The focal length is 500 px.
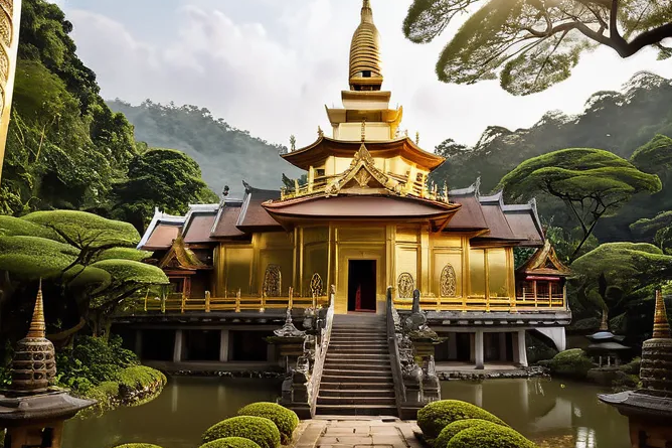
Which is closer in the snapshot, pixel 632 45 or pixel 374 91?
pixel 632 45

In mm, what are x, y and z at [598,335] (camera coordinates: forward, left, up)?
(18378, -9746, -4151)

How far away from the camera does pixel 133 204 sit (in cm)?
3454

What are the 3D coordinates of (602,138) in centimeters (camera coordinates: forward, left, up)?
(4917, -2637, 847)

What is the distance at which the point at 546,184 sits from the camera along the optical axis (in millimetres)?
29298

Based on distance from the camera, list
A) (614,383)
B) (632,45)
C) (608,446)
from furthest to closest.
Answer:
(614,383) → (608,446) → (632,45)

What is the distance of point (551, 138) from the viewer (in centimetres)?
5308

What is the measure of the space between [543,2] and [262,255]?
1788 cm

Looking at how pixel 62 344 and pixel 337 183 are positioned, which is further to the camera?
pixel 337 183

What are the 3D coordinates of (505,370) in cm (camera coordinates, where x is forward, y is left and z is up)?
(1910, -652, -564)

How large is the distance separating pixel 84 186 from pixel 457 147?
133ft

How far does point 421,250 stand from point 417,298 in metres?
5.66

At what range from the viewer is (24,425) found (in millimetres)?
5209

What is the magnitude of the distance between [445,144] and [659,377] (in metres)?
55.4

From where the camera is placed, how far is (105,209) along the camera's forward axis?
97.7 feet

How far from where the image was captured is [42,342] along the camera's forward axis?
5518 mm

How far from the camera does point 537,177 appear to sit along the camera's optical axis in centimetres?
2830

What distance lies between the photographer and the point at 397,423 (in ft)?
31.2

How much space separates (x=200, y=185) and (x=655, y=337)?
38541 mm

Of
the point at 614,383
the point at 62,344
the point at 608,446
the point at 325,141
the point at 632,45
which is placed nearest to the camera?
the point at 632,45

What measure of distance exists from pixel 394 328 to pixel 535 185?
64.0 ft

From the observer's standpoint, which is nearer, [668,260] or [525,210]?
[668,260]

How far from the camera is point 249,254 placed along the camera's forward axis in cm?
2311
